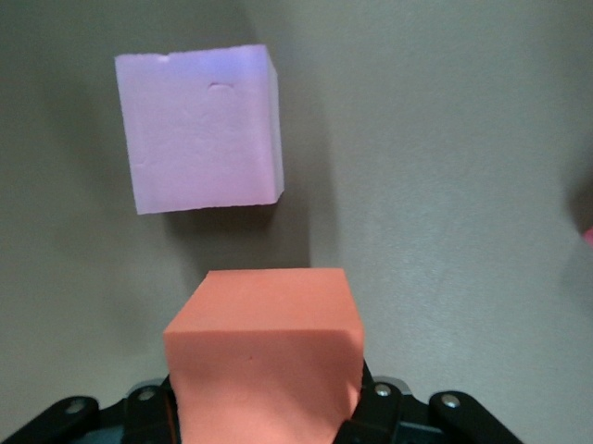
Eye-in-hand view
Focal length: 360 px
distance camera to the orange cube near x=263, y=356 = 11 cm.
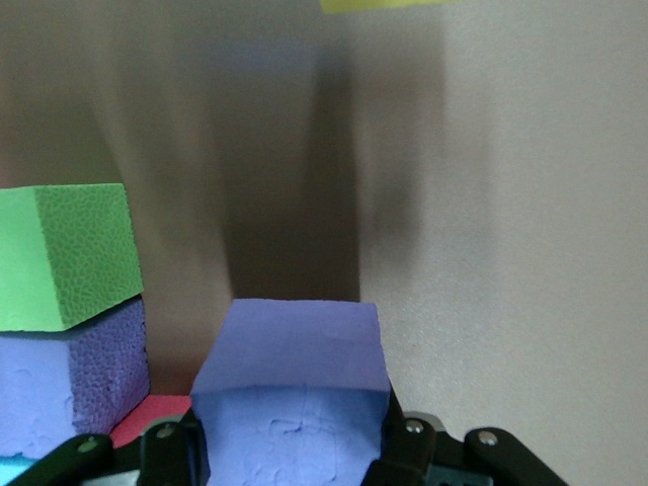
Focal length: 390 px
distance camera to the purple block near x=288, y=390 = 12 cm.
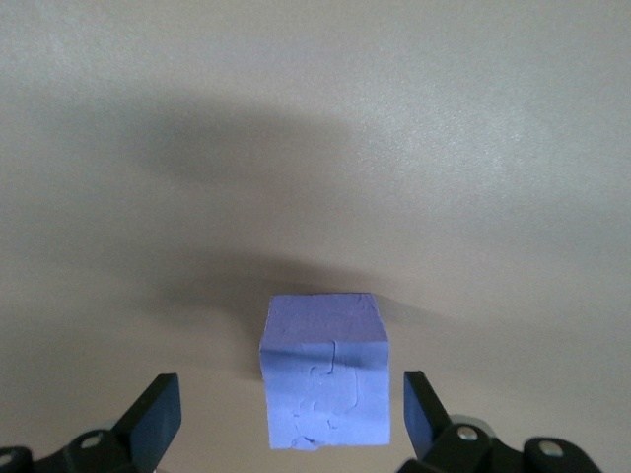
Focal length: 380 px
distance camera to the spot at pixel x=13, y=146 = 21 cm.
